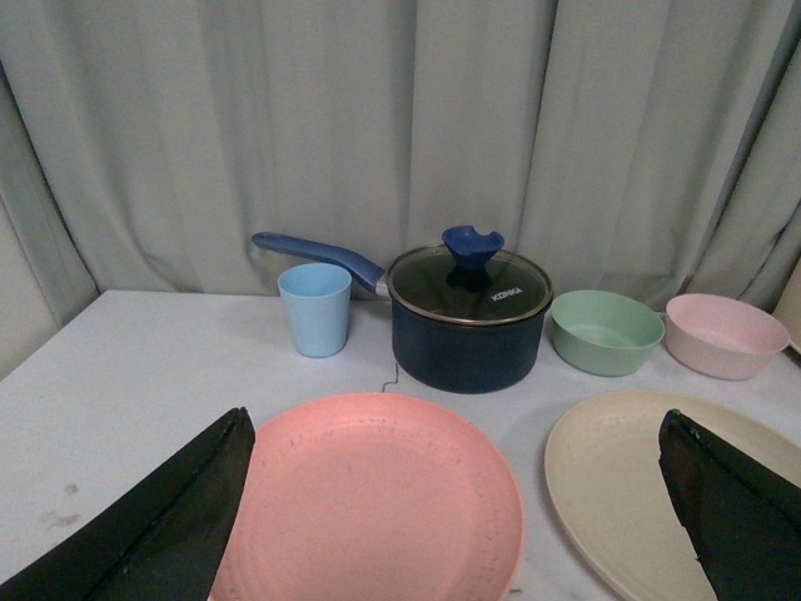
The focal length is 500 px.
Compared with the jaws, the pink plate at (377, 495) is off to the left.
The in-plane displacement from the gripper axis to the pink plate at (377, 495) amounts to 2.7 centimeters to the left and 25.6 centimeters down.
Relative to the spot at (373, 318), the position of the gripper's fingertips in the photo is lower.
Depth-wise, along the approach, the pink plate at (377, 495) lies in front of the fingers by 19.0 centimeters.
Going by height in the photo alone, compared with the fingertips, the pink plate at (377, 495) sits lower.
